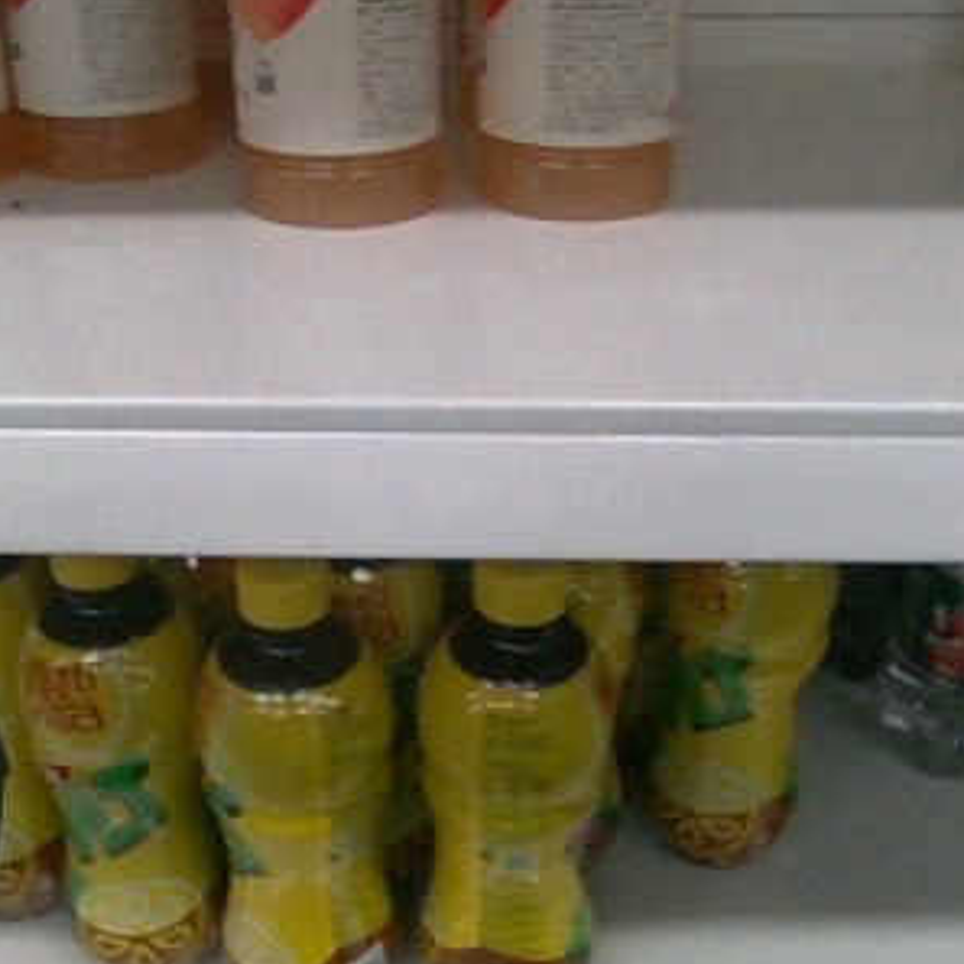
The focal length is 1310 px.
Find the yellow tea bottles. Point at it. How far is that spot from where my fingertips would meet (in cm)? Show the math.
Where the fingertips would meet: at (523, 750), depth ≈ 10.0 cm
Yellow tea bottles: at (290, 787), depth ≈ 42.1 cm
Ahead = object depth - fingertip depth = 42.1 - 10.0 = 32.1 cm
Right of the fingertips ≈ -4.7 cm
Down from the fingertips ≈ 8.5 cm
Distance = √(ahead² + right² + down²) = √(32.1² + (-4.7)² + 8.5²) = 33.5 cm
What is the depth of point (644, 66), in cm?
37.6
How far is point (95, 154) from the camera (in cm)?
42.9
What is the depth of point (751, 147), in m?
0.462
